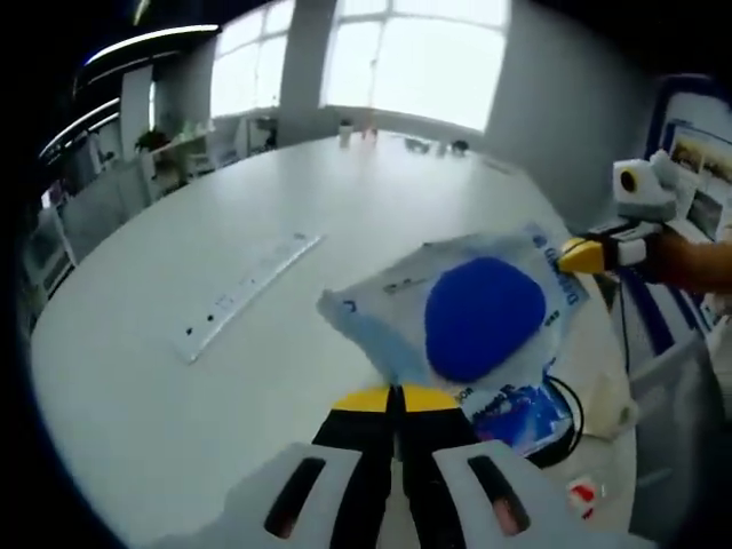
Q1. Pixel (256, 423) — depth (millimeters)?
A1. Pixel (256, 423) lies at roughly 163 millimeters from the camera.

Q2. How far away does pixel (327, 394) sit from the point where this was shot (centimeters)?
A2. Pixel (327, 394) is at a depth of 20.1 centimeters.

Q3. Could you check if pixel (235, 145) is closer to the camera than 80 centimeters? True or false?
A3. False.

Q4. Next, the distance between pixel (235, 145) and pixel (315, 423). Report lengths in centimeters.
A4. The real-world distance between pixel (235, 145) and pixel (315, 423) is approximately 287.1 centimeters.

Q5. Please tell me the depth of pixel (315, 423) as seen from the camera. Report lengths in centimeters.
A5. In this image, the depth of pixel (315, 423) is roughly 17.7 centimeters.

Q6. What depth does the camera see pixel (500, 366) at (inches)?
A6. Relative to the camera, pixel (500, 366) sits at a depth of 5.6 inches.

